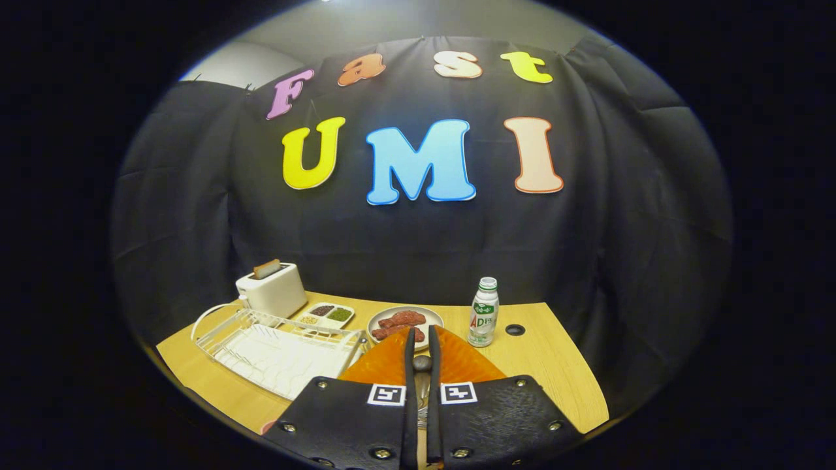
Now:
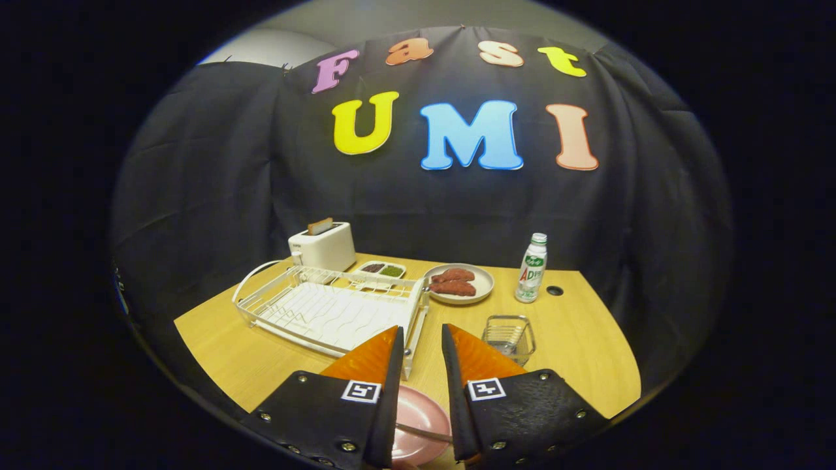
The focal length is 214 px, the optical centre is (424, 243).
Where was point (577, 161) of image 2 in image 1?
[539, 183]
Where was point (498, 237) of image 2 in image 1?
[452, 274]
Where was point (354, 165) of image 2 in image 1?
[303, 200]
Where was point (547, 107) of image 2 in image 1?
[506, 122]
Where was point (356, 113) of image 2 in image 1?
[303, 142]
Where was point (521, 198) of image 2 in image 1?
[475, 231]
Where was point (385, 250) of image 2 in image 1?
[336, 290]
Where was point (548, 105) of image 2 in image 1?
[507, 120]
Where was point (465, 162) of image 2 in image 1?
[412, 194]
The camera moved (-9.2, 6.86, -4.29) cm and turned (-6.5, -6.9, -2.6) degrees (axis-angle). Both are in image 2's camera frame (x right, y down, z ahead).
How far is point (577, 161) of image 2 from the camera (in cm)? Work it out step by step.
Match in image 1: (539, 183)
Lens distortion: too large to triangulate
Depth by eye ≈ 54.4 cm
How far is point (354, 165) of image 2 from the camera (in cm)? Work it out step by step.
Match in image 1: (303, 200)
Lens distortion: too large to triangulate
Depth by eye ≈ 78.2 cm
